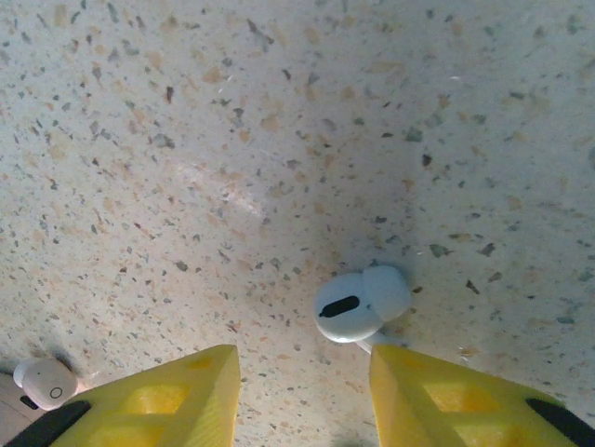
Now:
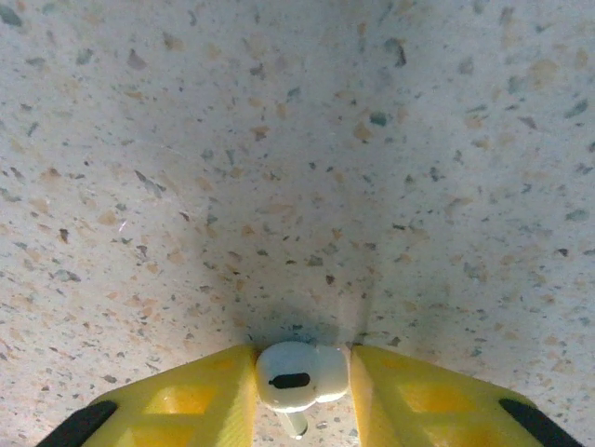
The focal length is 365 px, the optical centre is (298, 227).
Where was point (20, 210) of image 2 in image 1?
[136, 65]
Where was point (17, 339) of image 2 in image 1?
[108, 211]
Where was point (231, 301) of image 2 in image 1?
[316, 180]
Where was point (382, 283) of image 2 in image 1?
[485, 169]
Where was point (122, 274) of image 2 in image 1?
[214, 141]
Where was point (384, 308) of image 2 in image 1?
[482, 203]
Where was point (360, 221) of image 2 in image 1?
[472, 85]
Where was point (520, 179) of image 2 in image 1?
out of view
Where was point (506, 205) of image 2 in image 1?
out of view
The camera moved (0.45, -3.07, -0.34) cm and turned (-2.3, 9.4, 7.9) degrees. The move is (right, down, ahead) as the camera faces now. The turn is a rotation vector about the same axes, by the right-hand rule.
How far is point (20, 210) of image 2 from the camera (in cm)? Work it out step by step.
Match in image 1: (136, 65)
Lens distortion: small
Without the rotation = (136, 65) rotated by (2.3, -9.4, -7.9) degrees = (29, 61)
Disparity in y = 61 - 210 = -149 px
Pixels from centre = 61 - 227 = -166 px
Depth = (focal length * move down - pixels from centre * move ahead) / disparity = (365 * (-3.07) - (-166) * (-0.34)) / (-149) = (-1120.55 - 56.44) / (-149) = -1176.99 / (-149) = 7.9 cm
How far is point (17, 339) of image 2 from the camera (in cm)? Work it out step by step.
Match in image 1: (108, 211)
Lens distortion: small
Without the rotation = (108, 211) rotated by (2.3, -9.4, -7.9) degrees = (22, 227)
Disparity in y = 227 - 339 = -112 px
Pixels from centre = 227 - 227 = 0 px
Depth = (focal length * move down - pixels from centre * move ahead) / disparity = (365 * (-3.07) - 0 * (-0.34)) / (-112) = (-1120.55 - 0) / (-112) = -1120.55 / (-112) = 10.0 cm
